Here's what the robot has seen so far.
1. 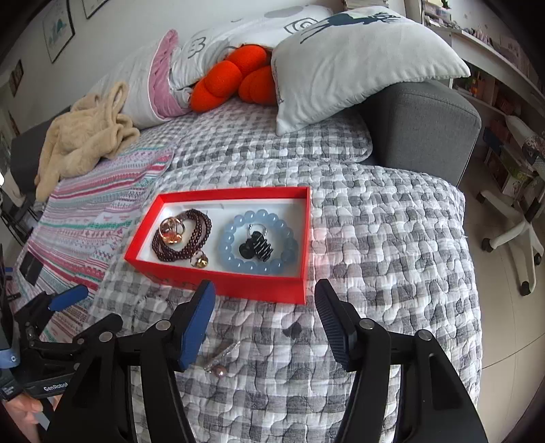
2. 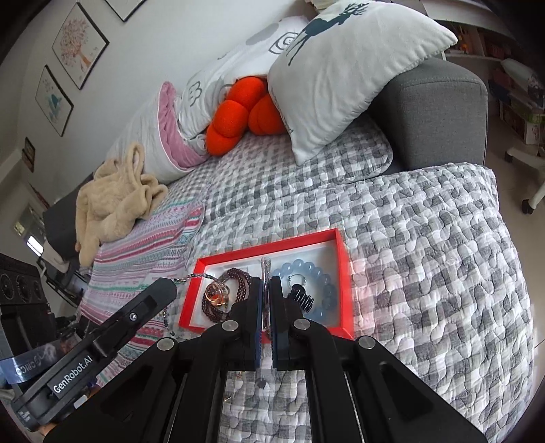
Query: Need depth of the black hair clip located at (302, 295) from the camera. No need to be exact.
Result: 0.16 m
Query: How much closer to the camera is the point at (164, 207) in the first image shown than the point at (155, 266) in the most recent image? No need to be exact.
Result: 0.27 m
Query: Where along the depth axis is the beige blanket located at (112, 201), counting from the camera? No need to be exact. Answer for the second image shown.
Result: 0.87 m
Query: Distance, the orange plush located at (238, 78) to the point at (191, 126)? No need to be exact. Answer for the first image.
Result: 0.22 m
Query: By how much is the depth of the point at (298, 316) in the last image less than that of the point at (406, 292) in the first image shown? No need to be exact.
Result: 0.08 m
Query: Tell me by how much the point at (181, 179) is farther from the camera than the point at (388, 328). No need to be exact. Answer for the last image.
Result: 0.73 m
